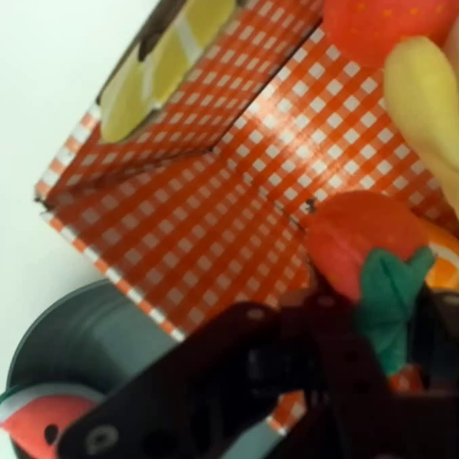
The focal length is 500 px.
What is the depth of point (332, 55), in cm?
22.0
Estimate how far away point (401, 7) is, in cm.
16.0
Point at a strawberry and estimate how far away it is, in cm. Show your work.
Position in the image: (385, 5)
Opposite edges: (323, 19), (455, 19)
Size in the image = 455 − 323 = 132 px
Physical size ≈ 4.4 cm
Depth = focal length × physical size ÷ size in the image = 500 × 4.4 ÷ 132 = 16.7 cm
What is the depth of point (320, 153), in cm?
23.7
